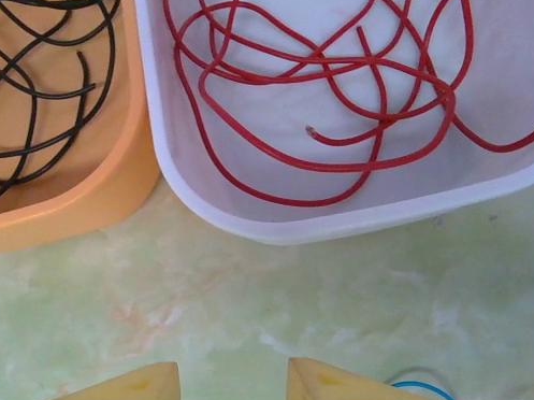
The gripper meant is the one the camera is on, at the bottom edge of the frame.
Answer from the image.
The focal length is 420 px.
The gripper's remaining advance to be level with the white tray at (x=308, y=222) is 6.3cm.
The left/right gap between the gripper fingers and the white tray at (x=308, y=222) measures 2.7cm to the right.
